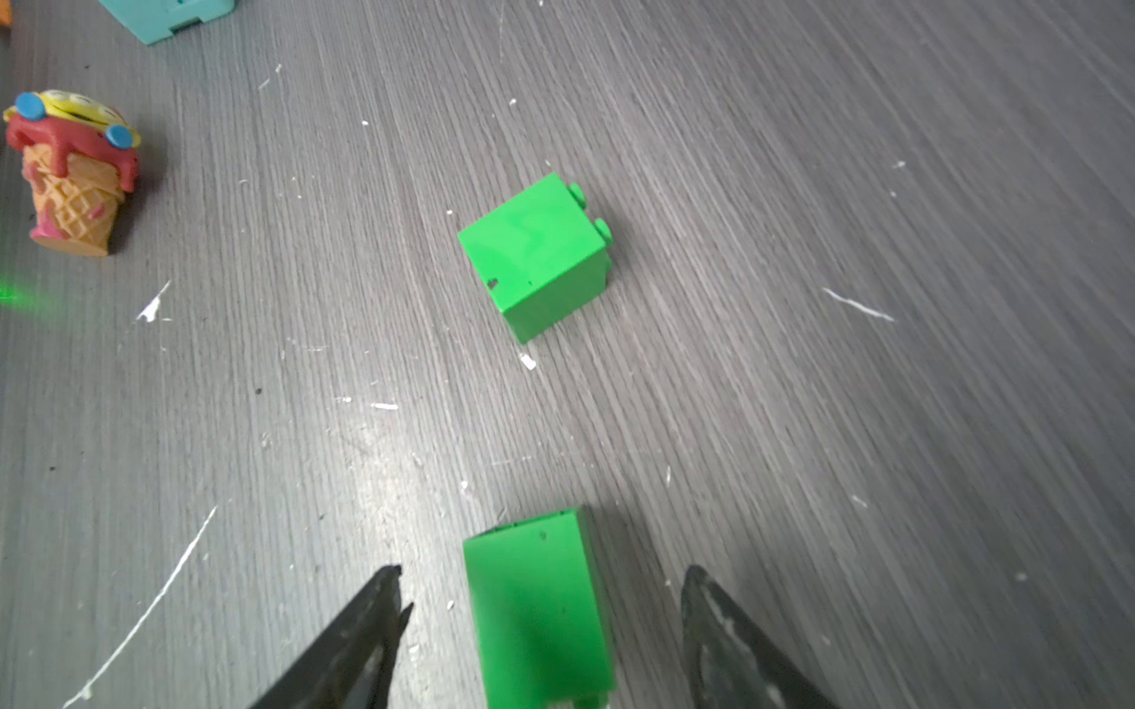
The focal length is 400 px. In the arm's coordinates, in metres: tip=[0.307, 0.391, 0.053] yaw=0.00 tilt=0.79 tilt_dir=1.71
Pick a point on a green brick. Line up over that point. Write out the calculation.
Green brick: at (539, 612)
Where the gripper would land: (552, 580)
Offset right in the image ≈ -0.004 m
Offset up in the image ≈ -0.007 m
Image right, in the arm's axes = (cos(yaw), sin(yaw)) = (cos(0.00), sin(0.00)) = (1.000, 0.000)
Image up, in the arm's axes = (-sin(yaw), cos(yaw)) = (0.000, 1.000)
Move = offset right × image right + offset up × image up = -0.004 × (1.000, 0.000) + (-0.007) × (0.000, 1.000) = (-0.004, -0.007) m
New position = tip + move = (0.307, 0.391) + (-0.004, -0.007) = (0.303, 0.384) m
Length of the move = √((-0.004)² + (-0.007)²) = 0.008 m
Lined up before moving (within 0.02 m)? 0.008 < 0.02, so yes
